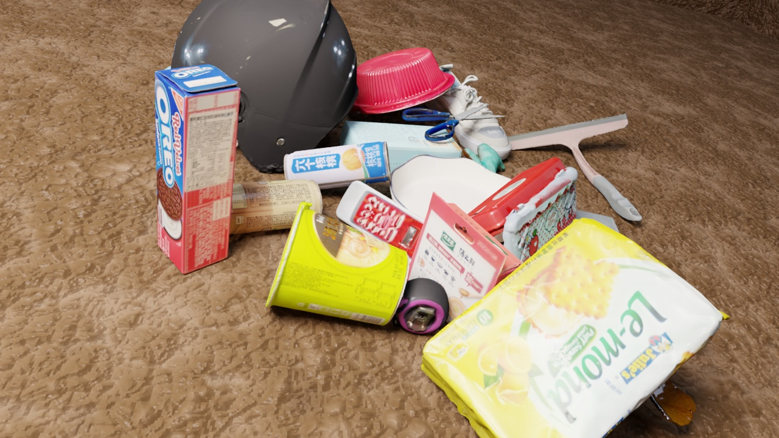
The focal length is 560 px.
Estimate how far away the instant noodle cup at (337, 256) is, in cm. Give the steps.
Edge pixels: (283, 250), (404, 290)
Physical size across the line of sight ≈ 13.0 cm
Size in the image = √((404 − 283)² + (290 − 250)²) = 127 px
Distance from the camera = focal length × physical size / size in the image = 560 × 13.0 / 127 = 57.3 cm
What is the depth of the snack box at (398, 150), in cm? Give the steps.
Edge pixels: (340, 143), (461, 151)
Physical size across the line of sight ≈ 18.5 cm
Size in the image = √((461 − 340)² + (151 − 143)²) = 121 px
Distance from the camera = focal length × physical size / size in the image = 560 × 18.5 / 121 = 85.6 cm
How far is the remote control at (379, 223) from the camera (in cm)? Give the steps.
Edge pixels: (343, 195), (419, 236)
Physical size across the line of sight ≈ 10.7 cm
Size in the image = √((419 − 343)² + (236 − 195)²) = 86 px
Distance from the camera = focal length × physical size / size in the image = 560 × 10.7 / 86 = 69.7 cm
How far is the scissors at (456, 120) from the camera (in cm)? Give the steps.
Edge pixels: (406, 120), (499, 115)
Physical size across the line of sight ≈ 14.9 cm
Size in the image = √((499 − 406)² + (120 − 115)²) = 93 px
Distance from the camera = focal length × physical size / size in the image = 560 × 14.9 / 93 = 89.7 cm
